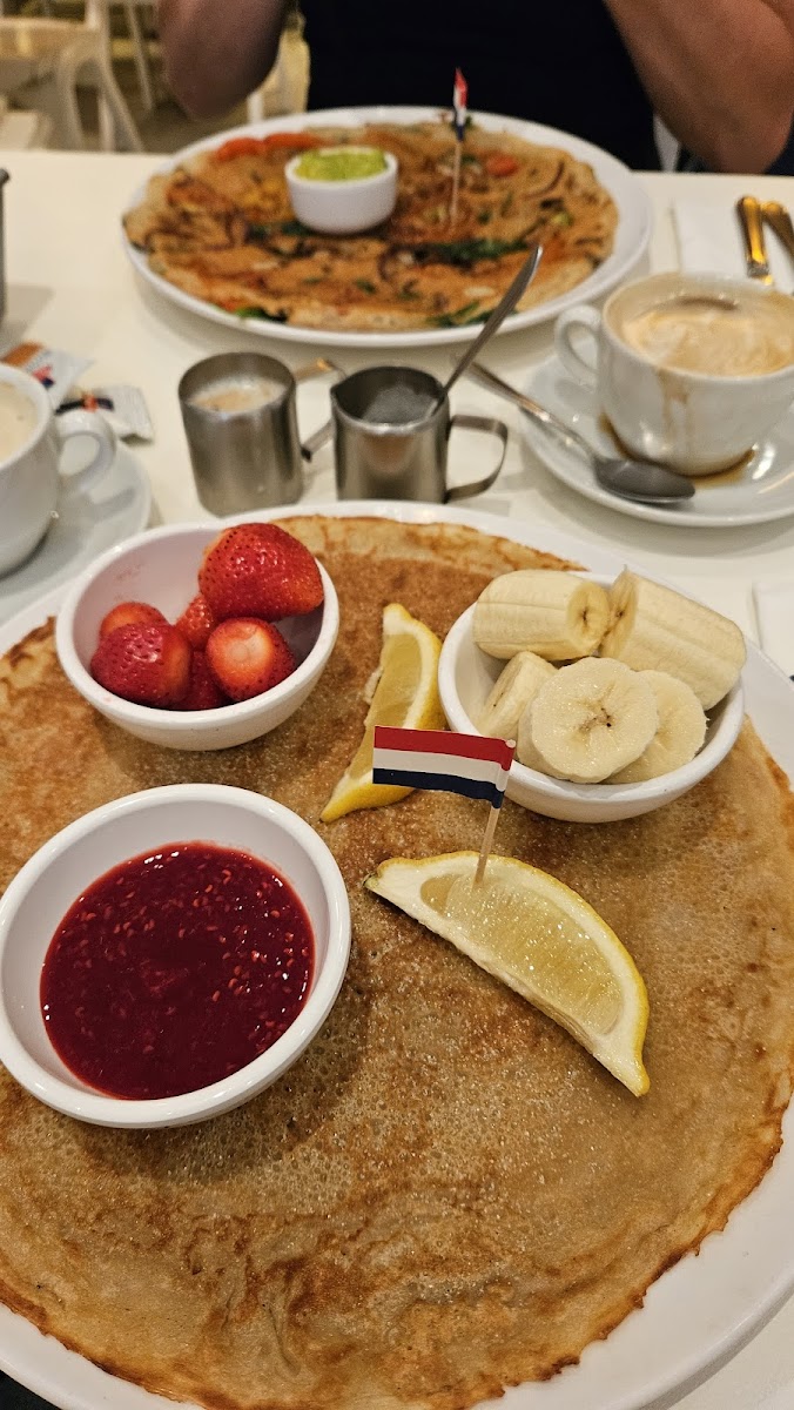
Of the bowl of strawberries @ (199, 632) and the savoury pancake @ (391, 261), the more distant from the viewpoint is the savoury pancake.
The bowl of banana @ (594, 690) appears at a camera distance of 350 mm.
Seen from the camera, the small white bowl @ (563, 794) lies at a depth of 348 mm.
